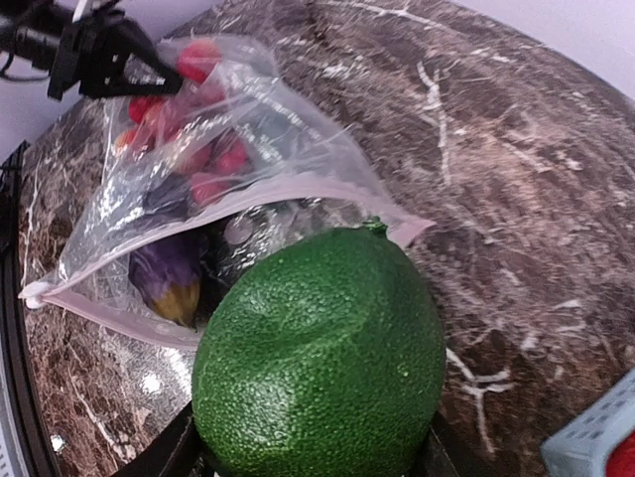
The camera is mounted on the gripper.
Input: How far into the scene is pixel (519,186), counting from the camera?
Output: about 23.4 centimetres
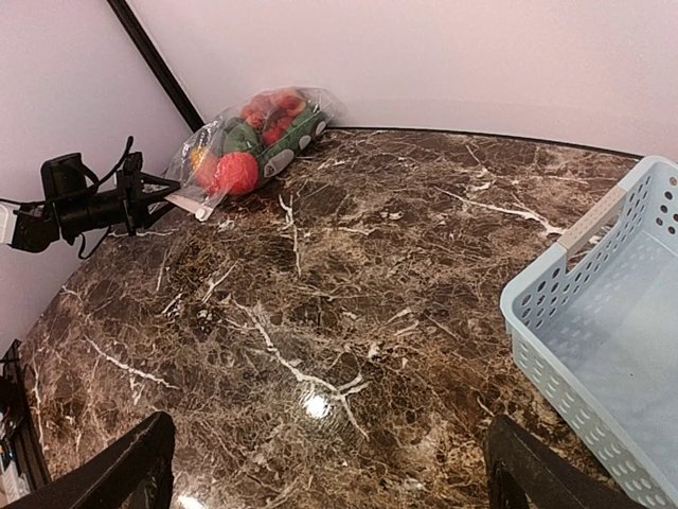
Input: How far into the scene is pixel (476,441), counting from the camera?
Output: about 22.3 centimetres
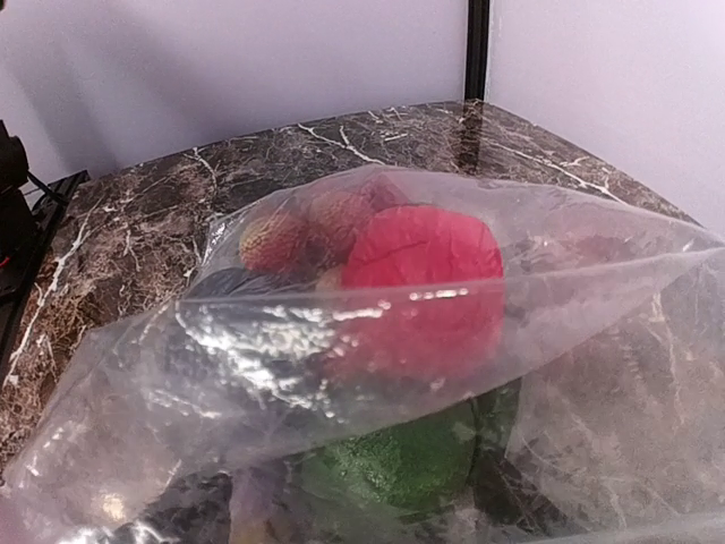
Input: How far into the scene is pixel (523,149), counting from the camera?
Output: about 46.6 centimetres
